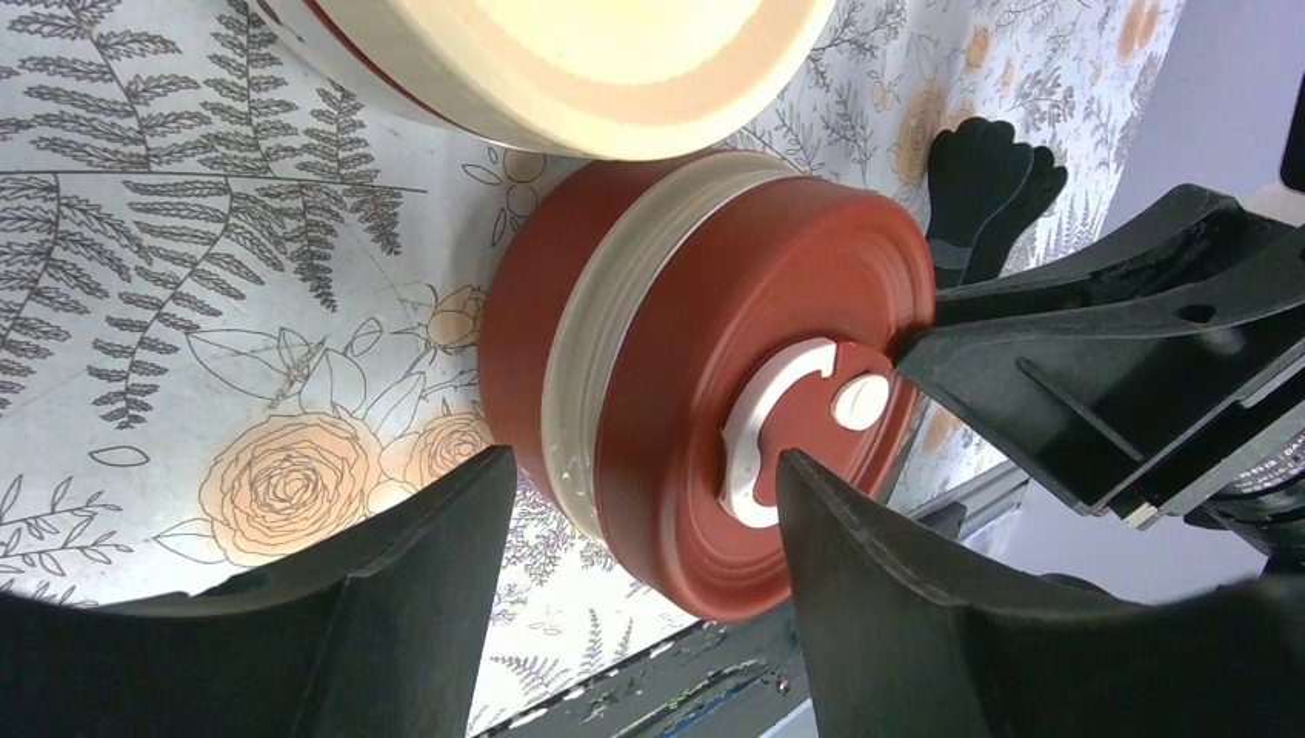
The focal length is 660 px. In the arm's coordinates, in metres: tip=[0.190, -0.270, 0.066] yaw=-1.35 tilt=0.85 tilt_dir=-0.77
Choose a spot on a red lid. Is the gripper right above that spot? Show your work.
Red lid: at (804, 265)
Where the gripper would land: (646, 459)
Offset right in the picture ~ 0.030 m
Offset up in the picture ~ 0.042 m
Picture right, in the arm's axes = (cos(yaw), sin(yaw)) = (cos(-1.35), sin(-1.35)) = (0.219, -0.976)
Picture up, in the arm's axes = (-sin(yaw), cos(yaw)) = (0.976, 0.219)
Move = offset right * picture right + offset up * picture up = 0.030 * (0.219, -0.976) + 0.042 * (0.976, 0.219) = (0.048, -0.020) m
New position = tip + move = (0.190, -0.270) + (0.048, -0.020) = (0.238, -0.290) m
Distance to move = sqrt(0.048**2 + (-0.020)**2) = 0.052 m
Lined up (within 0.02 m)? 0.052 >= 0.02, so no
